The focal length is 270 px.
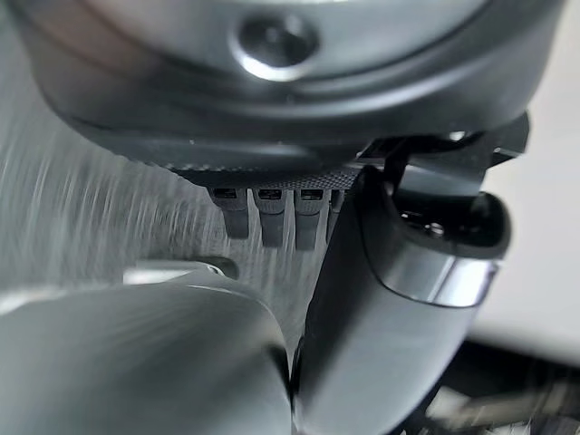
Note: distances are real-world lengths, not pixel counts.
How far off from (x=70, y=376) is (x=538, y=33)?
116 mm

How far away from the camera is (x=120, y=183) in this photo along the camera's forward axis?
535 mm

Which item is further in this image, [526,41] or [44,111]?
[44,111]

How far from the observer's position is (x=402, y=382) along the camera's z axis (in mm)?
71

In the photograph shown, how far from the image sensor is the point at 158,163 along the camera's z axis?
0.229ft

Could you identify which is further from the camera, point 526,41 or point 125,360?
point 125,360

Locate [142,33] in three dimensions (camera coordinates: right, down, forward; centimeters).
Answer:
(-2.7, -3.3, 4.7)

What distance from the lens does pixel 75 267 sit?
1.684ft

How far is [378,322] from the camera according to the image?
2.52 inches

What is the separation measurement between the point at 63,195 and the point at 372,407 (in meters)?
0.633

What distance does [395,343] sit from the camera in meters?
0.066

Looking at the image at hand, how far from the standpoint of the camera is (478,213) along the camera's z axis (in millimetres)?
63

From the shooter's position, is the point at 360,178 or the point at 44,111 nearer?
the point at 360,178

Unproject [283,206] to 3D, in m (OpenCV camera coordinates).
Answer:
(-0.011, -0.012, 0.145)

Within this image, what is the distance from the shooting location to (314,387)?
83 mm

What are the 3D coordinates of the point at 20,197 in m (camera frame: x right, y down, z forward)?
(-0.496, -0.055, 0.478)

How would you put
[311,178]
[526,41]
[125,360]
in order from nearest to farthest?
1. [526,41]
2. [125,360]
3. [311,178]

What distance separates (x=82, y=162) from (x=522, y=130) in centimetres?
64.9

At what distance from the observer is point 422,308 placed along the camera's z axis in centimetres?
6.0

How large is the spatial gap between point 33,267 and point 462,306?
67.5 cm

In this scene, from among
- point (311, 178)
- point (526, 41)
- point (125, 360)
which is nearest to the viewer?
point (526, 41)

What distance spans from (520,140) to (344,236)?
49 millimetres

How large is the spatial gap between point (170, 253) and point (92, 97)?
57.5 centimetres
